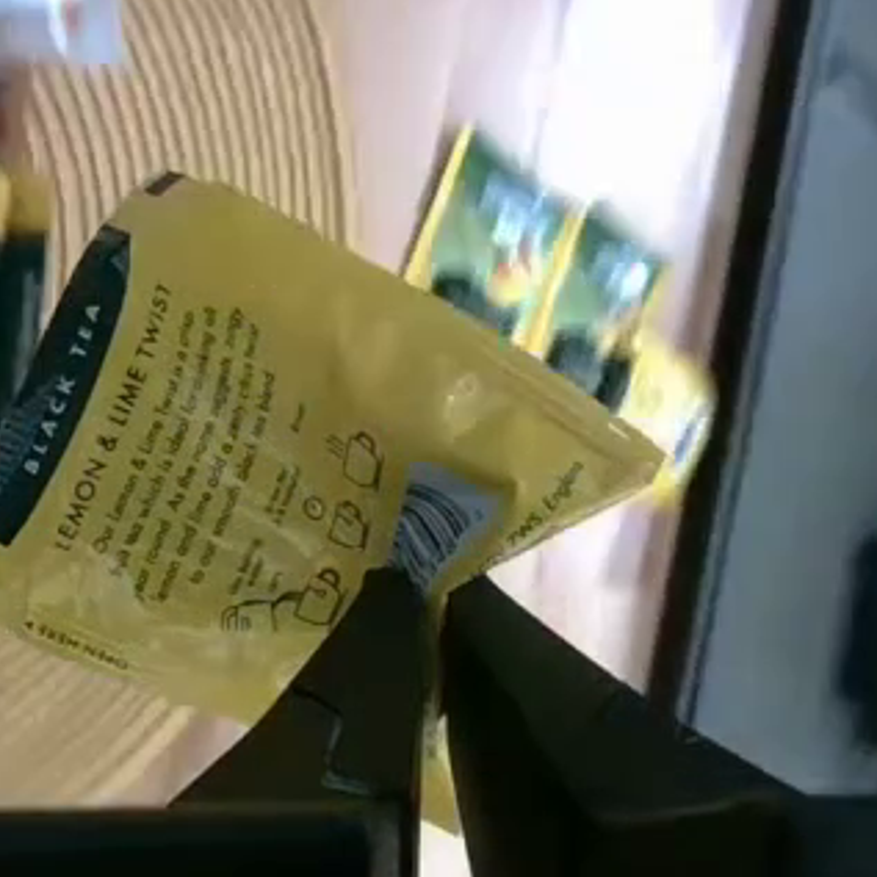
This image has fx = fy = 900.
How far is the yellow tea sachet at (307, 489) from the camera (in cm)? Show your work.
Actual span: about 6.1 cm
Edges: (191, 707), (415, 287)
Span in pixels = sqrt((415 - 191)^2 + (707 - 287)^2) = 476 px
Depth = focal length * actual span / span in pixels = 900 * 6.1 / 476 = 11.5 cm
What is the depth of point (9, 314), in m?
0.17
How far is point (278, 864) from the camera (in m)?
0.03
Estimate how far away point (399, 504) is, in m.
0.11
